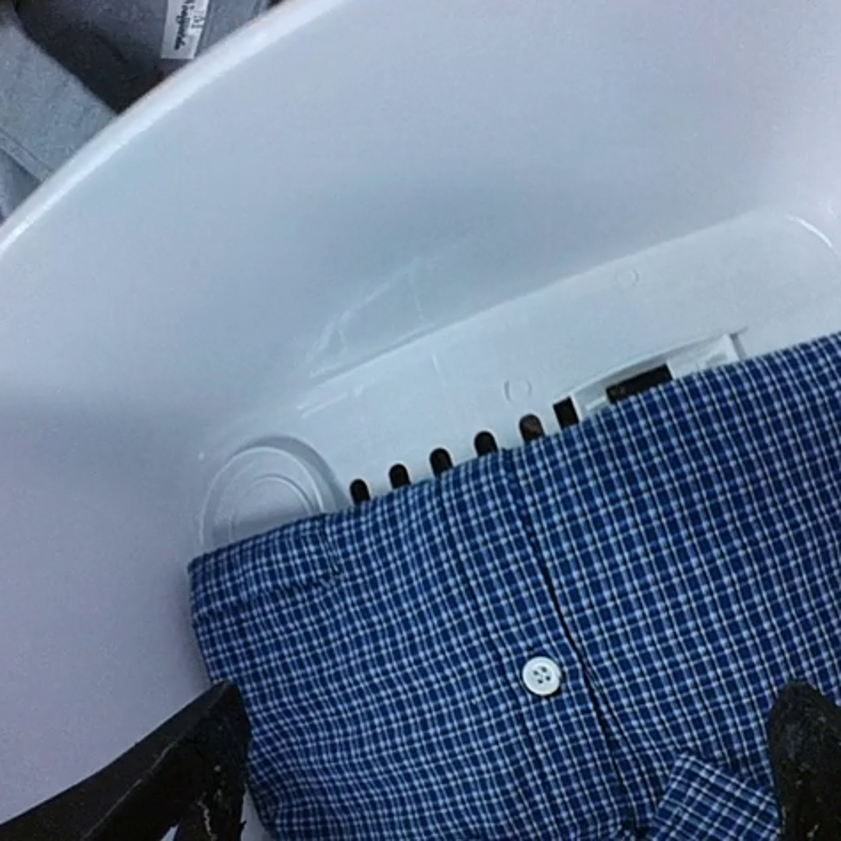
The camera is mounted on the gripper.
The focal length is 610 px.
Input: Tell me which way the small white label at x=187, y=16 should move sideways to be centred in the frame.
Output: Right
Input: Which way, left or right, should the shirt at x=746, y=531 be dragged across the image to reach the small white label at x=187, y=16?
Output: Left
Input: Would the fingertips undershoot the level of the small white label at x=187, y=16 were the gripper moved 0.1m forward along its axis?
Output: Yes
Input: Determine whether the shirt at x=746, y=531 is down or up from the small white label at x=187, y=16 in the image.
Output: Down
